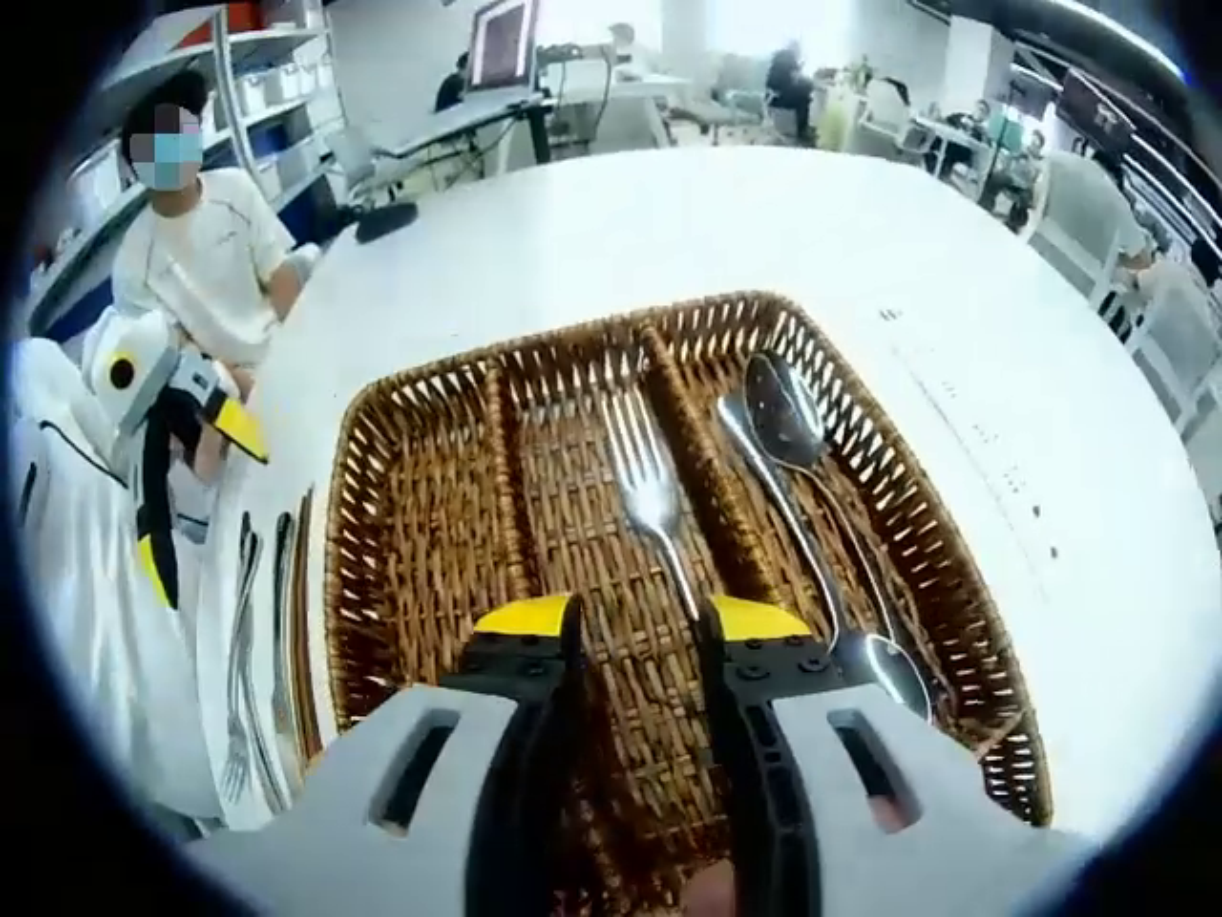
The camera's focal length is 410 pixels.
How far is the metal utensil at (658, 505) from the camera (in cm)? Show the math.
Real span: about 2.3 cm
Endpoints: (629, 515), (678, 499)
Span in pixels = sqrt((678 - 629)^2 + (515 - 499)^2) = 52 px
Depth = focal length * real span / span in pixels = 410 * 2.3 / 52 = 18.1 cm
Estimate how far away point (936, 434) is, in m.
0.205
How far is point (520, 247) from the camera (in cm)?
35.6
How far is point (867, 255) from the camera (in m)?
0.335
